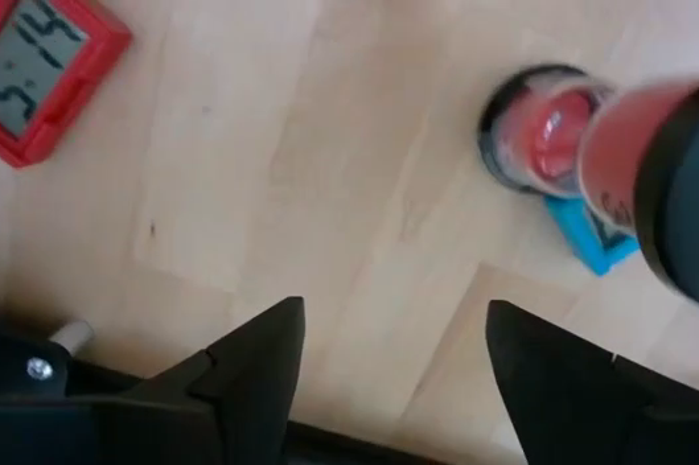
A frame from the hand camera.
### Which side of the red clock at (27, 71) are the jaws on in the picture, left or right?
right

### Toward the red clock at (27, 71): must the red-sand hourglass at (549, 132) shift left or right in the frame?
left

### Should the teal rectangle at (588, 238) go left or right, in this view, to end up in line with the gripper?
left

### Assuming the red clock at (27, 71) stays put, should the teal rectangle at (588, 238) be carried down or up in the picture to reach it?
up

